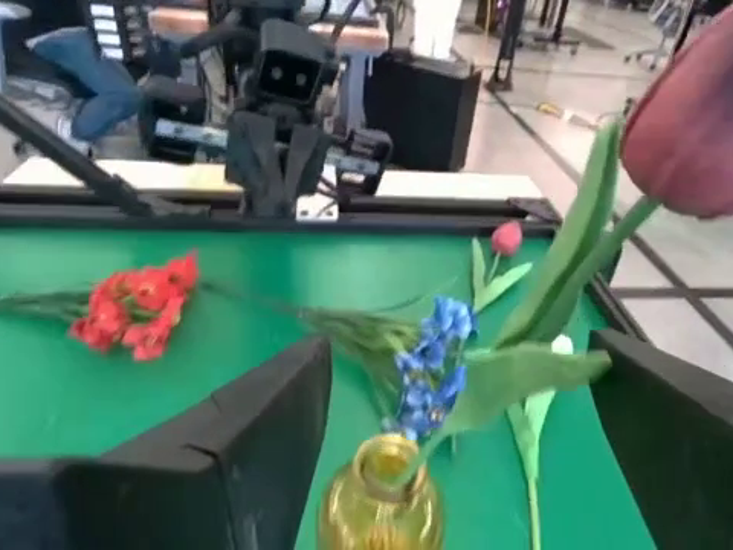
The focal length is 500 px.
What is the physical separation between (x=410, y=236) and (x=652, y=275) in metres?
1.864

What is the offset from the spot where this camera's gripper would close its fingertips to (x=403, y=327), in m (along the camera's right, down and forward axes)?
(0.014, 0.027, 0.314)

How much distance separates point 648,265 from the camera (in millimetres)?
2108

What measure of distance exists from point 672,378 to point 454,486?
300 millimetres

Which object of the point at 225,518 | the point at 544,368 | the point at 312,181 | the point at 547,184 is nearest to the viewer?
the point at 225,518

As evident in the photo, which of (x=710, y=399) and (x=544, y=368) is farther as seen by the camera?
(x=544, y=368)

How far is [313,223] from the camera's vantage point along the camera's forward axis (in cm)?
59.8

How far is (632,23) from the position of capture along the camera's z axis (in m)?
4.516

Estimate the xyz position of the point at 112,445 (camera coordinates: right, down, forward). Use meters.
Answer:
(-0.178, 0.120, 0.361)

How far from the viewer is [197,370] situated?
422 mm

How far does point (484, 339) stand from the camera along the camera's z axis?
46.4 centimetres

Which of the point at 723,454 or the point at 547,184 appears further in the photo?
the point at 547,184

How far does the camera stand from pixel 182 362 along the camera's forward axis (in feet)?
1.402

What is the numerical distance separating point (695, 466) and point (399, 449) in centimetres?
16.5

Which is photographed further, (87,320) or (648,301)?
(648,301)

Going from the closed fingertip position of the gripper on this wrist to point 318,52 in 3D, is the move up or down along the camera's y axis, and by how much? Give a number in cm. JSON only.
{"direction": "up", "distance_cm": 17.8}

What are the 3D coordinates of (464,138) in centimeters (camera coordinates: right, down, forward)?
(52.9, -72.7, 257.5)

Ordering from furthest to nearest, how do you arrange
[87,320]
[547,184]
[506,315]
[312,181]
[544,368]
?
[547,184] → [506,315] → [87,320] → [312,181] → [544,368]

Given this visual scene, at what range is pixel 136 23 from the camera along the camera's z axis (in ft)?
5.451

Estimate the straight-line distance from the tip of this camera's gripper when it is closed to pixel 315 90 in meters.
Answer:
0.301

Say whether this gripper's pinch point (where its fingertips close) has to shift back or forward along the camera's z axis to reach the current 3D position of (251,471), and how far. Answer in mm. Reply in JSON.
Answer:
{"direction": "back", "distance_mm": 41}

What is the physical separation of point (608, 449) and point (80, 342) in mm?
447

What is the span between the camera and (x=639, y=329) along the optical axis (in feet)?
1.534

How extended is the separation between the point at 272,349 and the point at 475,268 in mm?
236

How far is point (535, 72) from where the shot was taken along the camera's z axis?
420.8 centimetres

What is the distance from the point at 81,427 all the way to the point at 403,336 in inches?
9.80

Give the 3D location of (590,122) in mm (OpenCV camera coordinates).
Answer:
(1622, -1100, 3420)
